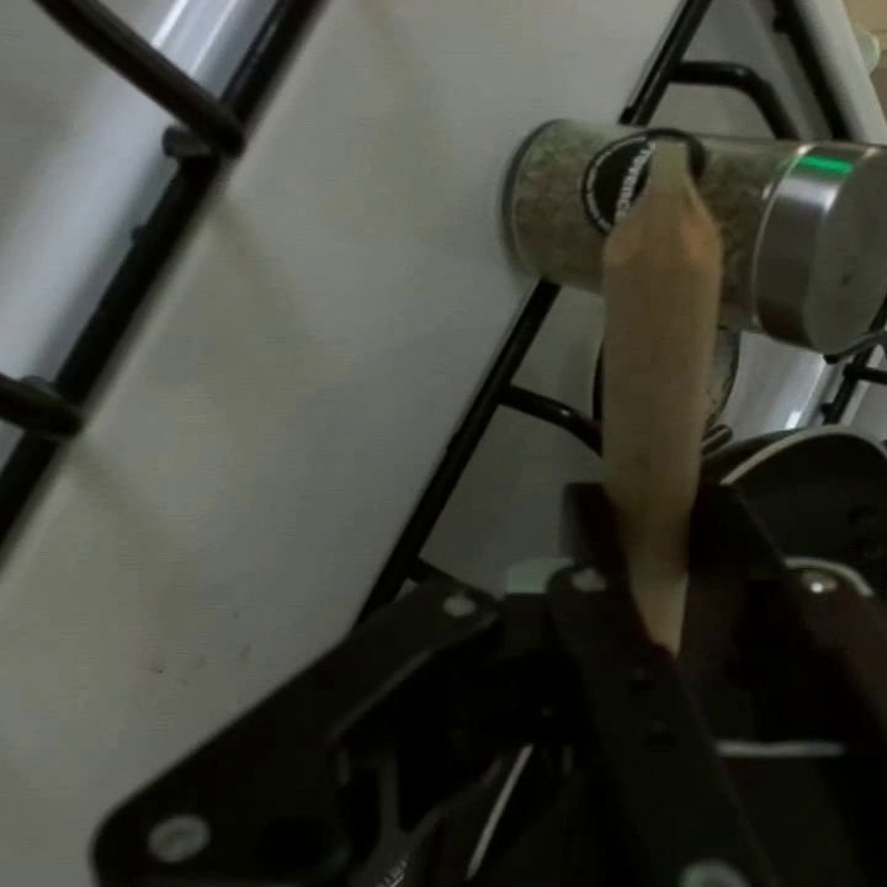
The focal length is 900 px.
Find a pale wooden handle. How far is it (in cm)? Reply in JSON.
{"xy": [662, 244], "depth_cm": 12.4}
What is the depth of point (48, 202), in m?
0.18
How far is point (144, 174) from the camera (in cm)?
18.3
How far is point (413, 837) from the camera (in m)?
0.11
